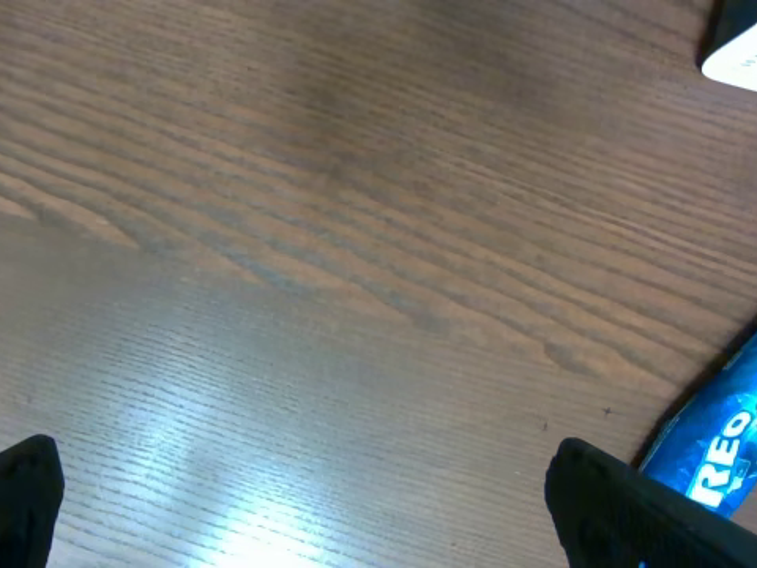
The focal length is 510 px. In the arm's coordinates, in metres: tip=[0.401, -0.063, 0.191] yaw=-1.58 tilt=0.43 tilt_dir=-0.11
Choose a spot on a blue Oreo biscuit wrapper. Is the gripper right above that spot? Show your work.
Blue Oreo biscuit wrapper: pixel (730, 439)
Where the gripper would land: (284, 333)
Offset right in the image ~ 0.244 m
Offset up in the image ~ -0.053 m
Image right, in the arm's axes = (cos(yaw), sin(yaw)) = (cos(-1.58), sin(-1.58)) = (-0.009, -1.000)
Image up, in the arm's axes = (-sin(yaw), cos(yaw)) = (1.000, -0.009)
Move = offset right * image right + offset up * image up = 0.244 * (-0.009, -1.000) + (-0.053) * (1.000, -0.009) = (-0.055, -0.244) m
New position = tip + move = (0.401, -0.063) + (-0.055, -0.244) = (0.346, -0.307) m
Distance to move = sqrt((-0.055)**2 + (-0.244)**2) = 0.250 m
Lined up (within 0.02 m)? 0.250 >= 0.02, so no
